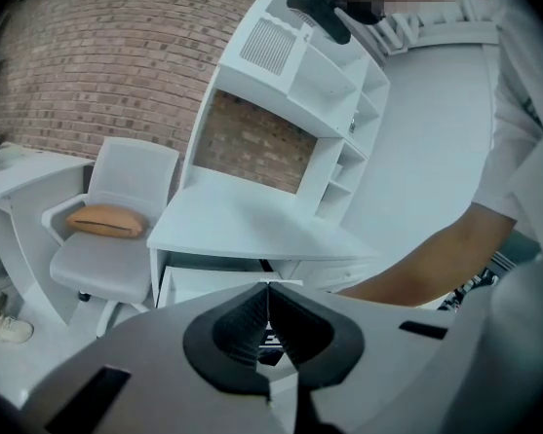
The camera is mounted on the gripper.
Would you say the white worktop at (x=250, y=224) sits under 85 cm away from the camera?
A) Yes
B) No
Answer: A
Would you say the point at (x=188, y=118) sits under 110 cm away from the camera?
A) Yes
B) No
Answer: A
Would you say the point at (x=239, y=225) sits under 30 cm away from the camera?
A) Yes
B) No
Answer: B
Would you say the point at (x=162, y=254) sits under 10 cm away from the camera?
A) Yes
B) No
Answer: B
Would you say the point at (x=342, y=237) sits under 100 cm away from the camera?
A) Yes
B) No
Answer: A
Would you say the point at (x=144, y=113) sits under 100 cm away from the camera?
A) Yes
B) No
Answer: A
